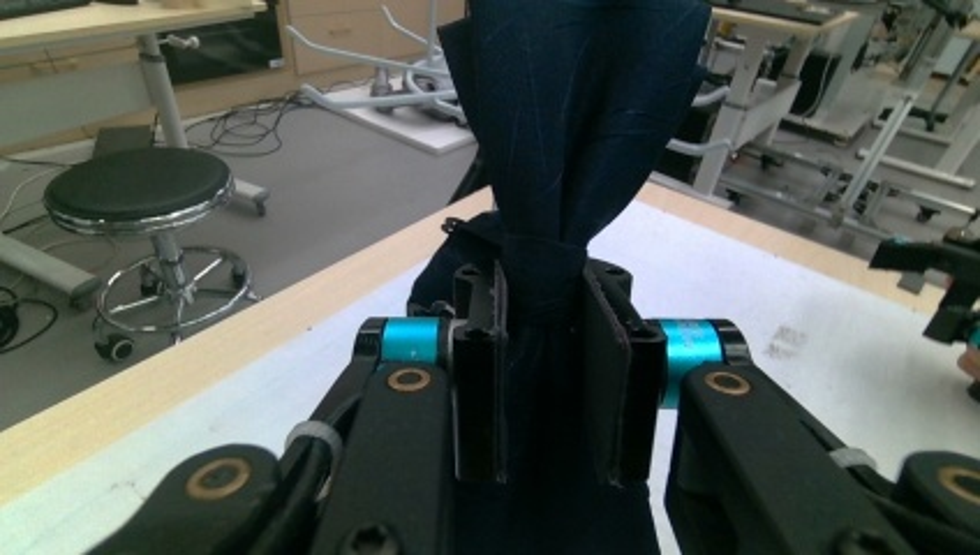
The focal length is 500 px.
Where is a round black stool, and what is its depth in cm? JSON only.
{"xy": [135, 193], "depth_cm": 92.9}
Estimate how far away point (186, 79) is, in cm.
216.8
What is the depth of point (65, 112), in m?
1.41
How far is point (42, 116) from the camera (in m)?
1.36
